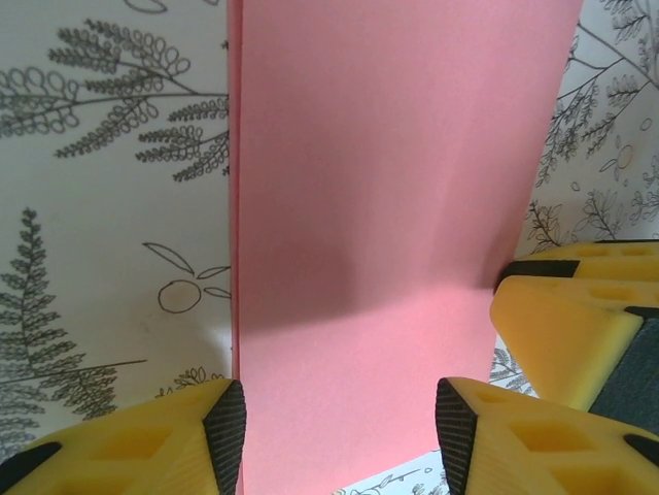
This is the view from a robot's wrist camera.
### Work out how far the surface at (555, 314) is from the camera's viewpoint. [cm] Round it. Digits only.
10

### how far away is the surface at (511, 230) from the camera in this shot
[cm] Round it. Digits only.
13

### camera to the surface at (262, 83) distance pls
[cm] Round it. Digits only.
8

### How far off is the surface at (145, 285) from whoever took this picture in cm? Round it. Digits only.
8

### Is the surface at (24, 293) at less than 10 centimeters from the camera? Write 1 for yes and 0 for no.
1

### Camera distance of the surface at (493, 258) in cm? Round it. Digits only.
13

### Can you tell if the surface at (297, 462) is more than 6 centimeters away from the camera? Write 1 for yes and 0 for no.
1

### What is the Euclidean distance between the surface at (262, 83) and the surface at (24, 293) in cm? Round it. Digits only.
6

